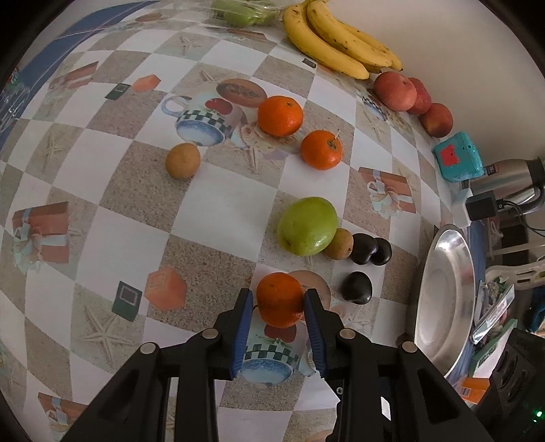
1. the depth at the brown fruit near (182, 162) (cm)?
approximately 12.4cm
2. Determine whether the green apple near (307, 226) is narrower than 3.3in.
yes
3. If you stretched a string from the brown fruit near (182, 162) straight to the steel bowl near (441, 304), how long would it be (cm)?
approximately 37.6cm
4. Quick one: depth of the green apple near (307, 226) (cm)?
approximately 13.4cm
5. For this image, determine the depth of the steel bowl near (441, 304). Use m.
approximately 0.240m
